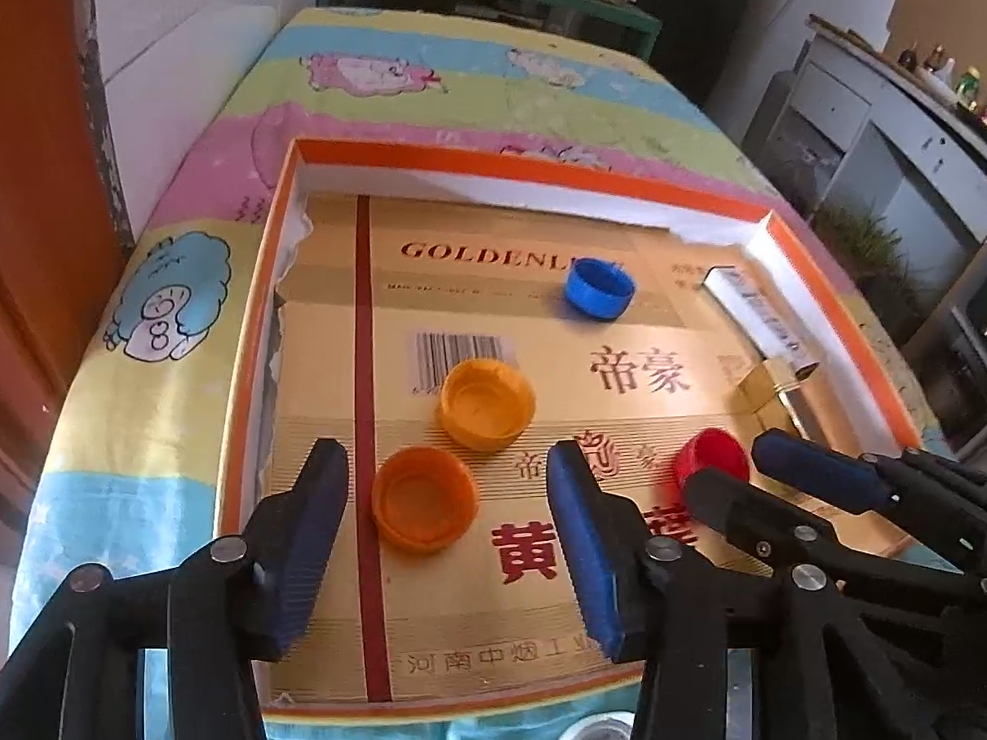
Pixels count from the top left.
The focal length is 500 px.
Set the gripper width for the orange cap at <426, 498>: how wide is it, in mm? 30
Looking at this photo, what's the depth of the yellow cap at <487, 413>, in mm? 163
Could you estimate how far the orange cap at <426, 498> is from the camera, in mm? 140
